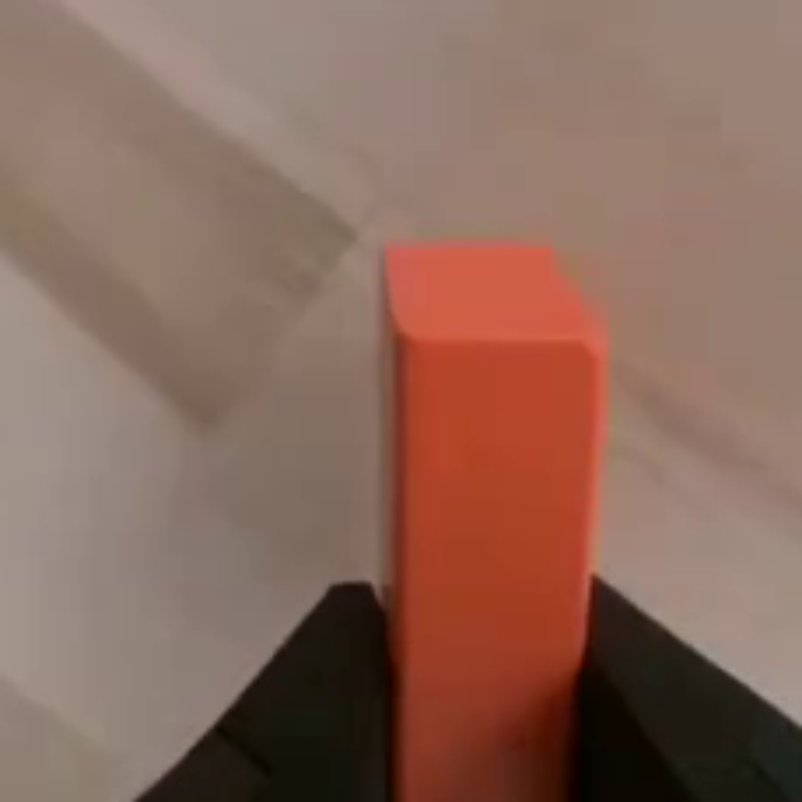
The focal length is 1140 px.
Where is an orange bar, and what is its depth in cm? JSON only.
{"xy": [495, 330], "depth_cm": 8.0}
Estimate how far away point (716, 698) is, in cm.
8.0
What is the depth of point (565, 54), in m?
0.109
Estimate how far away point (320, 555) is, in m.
0.137
